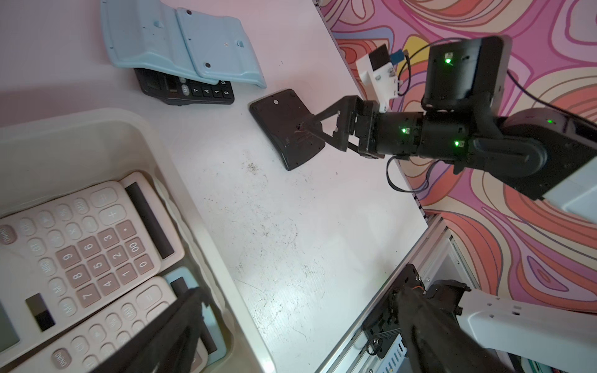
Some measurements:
> What's the distance between the gripper's fingertips and the calculator at (x=79, y=251)? Measure in millimetres.
266
